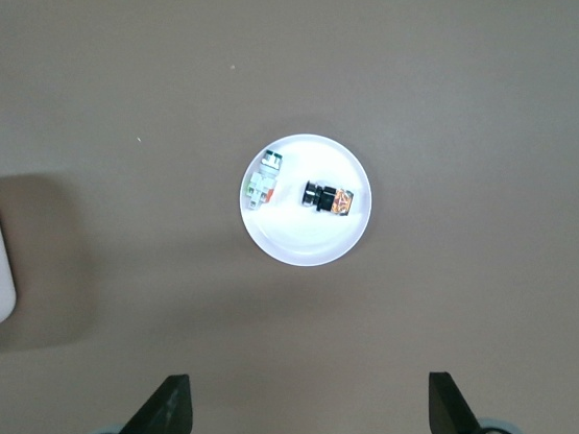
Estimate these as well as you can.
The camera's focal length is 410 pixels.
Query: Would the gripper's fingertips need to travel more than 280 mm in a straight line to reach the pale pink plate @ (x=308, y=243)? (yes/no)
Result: yes
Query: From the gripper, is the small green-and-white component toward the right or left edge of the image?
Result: left
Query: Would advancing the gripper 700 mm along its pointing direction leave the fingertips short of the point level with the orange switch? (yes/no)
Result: no
